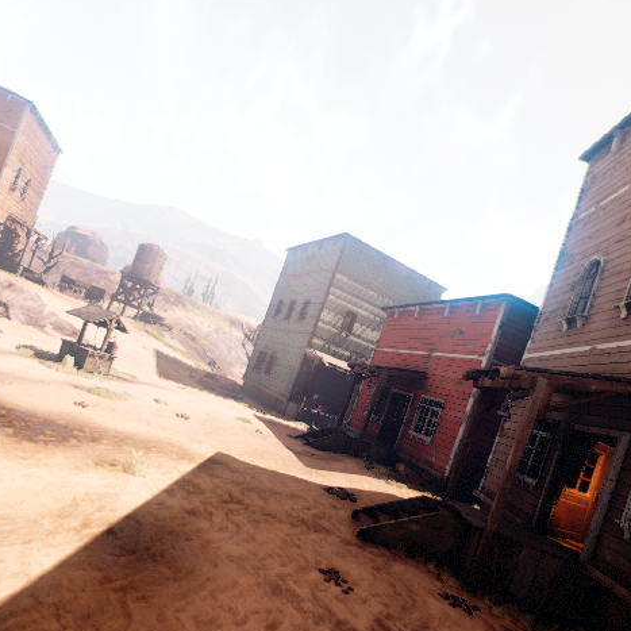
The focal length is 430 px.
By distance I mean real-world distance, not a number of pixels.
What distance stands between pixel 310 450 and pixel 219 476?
7.06 m

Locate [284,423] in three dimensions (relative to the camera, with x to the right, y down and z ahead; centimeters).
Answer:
(-155, 534, 2049)

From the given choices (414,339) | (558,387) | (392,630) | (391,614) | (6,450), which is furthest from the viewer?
(414,339)

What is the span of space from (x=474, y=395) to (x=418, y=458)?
3.18 metres

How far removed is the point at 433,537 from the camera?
7.41 metres

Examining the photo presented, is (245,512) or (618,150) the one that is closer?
(245,512)

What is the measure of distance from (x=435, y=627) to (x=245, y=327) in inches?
2202

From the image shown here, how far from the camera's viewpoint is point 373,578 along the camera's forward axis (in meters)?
5.88

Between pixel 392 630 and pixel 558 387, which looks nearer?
pixel 392 630

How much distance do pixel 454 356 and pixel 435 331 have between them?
1.91 m

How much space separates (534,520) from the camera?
8.81 metres

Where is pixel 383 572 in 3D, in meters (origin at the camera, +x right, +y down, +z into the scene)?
(1.01, 3.88, 6.20)

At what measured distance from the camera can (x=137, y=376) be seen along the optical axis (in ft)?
62.7

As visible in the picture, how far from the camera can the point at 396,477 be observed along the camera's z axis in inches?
557

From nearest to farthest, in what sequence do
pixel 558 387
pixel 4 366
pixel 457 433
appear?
pixel 558 387, pixel 4 366, pixel 457 433

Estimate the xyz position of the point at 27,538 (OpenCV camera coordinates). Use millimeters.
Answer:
(-2827, 2195, 3858)

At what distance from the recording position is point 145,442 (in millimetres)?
8568

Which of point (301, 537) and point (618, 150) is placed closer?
point (301, 537)

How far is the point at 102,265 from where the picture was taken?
194ft

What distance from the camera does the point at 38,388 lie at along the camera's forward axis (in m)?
9.69

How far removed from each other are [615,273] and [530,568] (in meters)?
6.48

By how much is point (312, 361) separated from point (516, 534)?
17.8 m

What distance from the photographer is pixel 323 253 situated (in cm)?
2761
